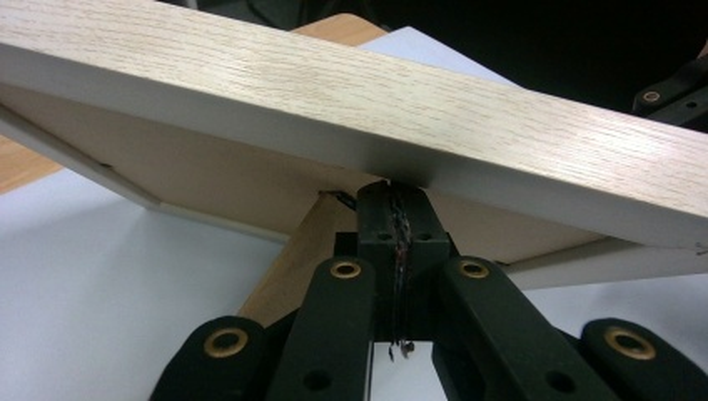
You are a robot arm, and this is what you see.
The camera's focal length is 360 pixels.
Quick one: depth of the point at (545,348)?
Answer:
0.052 metres.
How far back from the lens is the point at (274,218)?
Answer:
0.234 metres.
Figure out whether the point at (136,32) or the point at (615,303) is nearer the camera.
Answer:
The point at (136,32).
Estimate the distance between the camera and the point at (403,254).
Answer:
0.081 metres.
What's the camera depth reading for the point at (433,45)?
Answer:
0.480 metres.
